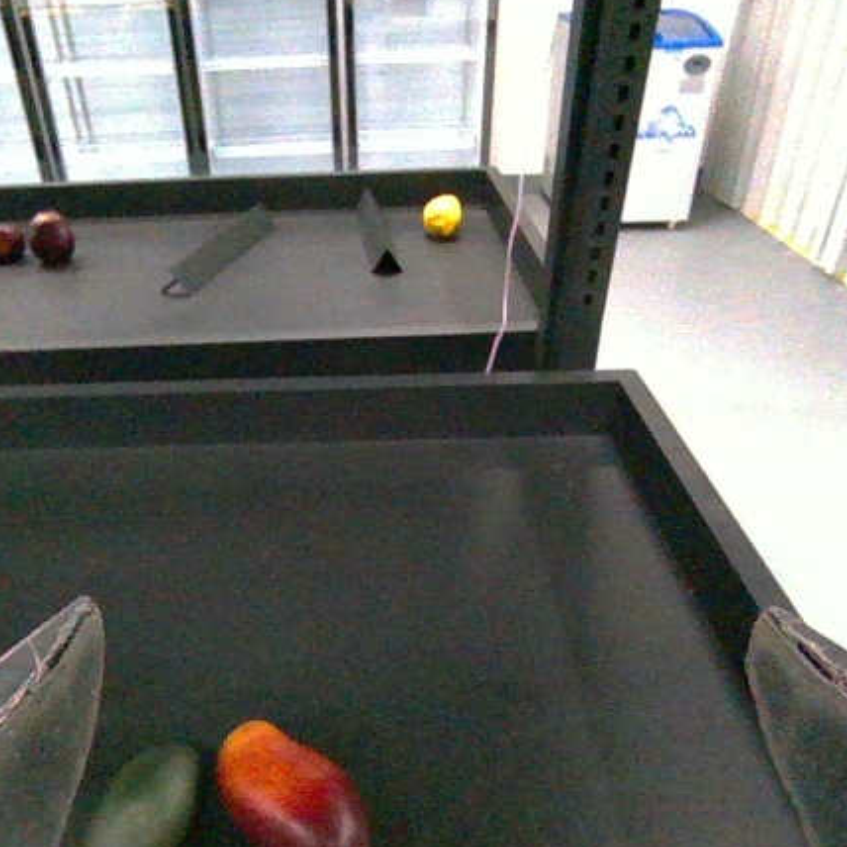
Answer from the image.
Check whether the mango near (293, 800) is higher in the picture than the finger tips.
No.
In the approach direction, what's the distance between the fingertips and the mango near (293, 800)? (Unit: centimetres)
22.2cm in the pointing direction.
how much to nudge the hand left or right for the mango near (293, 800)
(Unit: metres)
Should be 0.048m to the left.
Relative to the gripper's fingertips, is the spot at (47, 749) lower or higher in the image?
In the image, the spot at (47, 749) appears lower than the gripper's fingertips.
